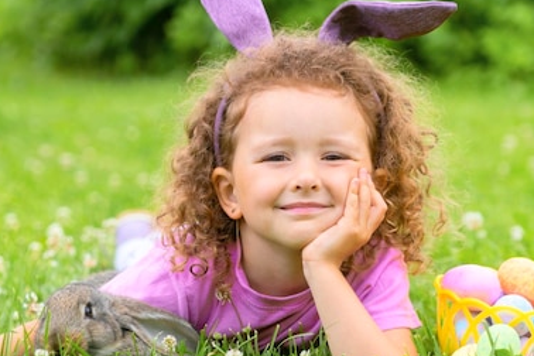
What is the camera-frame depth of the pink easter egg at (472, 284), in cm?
339.6
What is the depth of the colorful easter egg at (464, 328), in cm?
321.8
